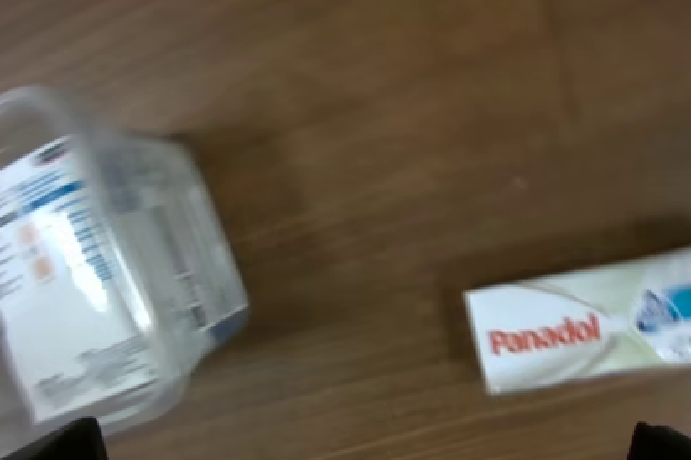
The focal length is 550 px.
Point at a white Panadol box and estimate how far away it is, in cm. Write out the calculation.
Location: (619, 316)
Opposite edges: (606, 265), (623, 371)
Apparent size = sqrt((623 - 606)**2 + (371 - 265)**2) = 107 px
Real size ~ 4.7 cm
Distance = focal length * real size / apparent size = 550 * 4.7 / 107 = 24.2 cm
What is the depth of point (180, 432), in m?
0.314
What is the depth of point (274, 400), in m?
0.300
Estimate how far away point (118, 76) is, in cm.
29.4
